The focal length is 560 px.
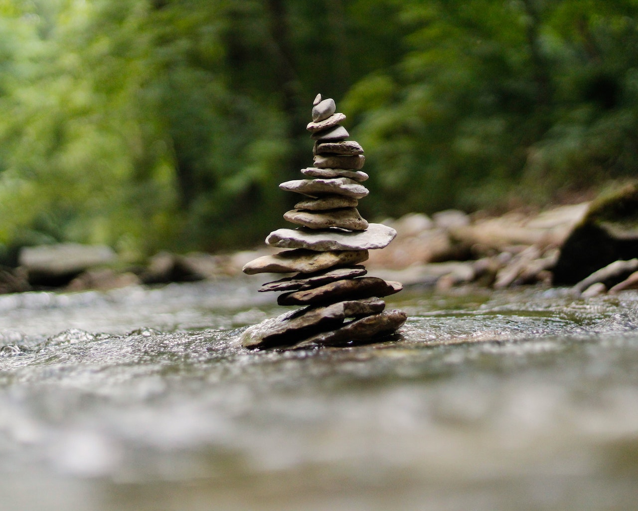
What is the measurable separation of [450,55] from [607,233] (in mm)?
7803

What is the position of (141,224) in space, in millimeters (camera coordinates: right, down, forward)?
(-5132, -902, 16266)

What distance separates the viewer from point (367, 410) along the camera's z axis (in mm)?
1706

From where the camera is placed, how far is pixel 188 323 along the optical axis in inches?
190

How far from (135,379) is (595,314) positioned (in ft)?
9.19

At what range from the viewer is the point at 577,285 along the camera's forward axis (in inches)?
194

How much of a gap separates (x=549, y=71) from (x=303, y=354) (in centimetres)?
1041

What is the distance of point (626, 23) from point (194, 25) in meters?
9.53

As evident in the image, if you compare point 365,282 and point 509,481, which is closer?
point 509,481

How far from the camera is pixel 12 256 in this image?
17703 millimetres

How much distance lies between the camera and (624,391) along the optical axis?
172 centimetres

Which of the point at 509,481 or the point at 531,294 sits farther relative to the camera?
the point at 531,294

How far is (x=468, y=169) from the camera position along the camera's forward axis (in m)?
12.3

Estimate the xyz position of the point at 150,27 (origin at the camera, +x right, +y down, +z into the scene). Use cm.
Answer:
(-412, -556, 1371)

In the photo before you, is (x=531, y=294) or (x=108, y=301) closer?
(x=531, y=294)

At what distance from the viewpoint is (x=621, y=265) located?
4742 mm

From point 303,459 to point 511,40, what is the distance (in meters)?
11.4

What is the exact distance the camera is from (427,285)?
6918 mm

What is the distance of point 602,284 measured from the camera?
15.4 feet

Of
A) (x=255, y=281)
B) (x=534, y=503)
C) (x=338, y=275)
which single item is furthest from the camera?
(x=255, y=281)

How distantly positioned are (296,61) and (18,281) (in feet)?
33.1

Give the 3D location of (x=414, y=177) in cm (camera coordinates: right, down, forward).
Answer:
(225, -183, 1327)

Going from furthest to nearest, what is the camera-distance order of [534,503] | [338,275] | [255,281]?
[255,281], [338,275], [534,503]
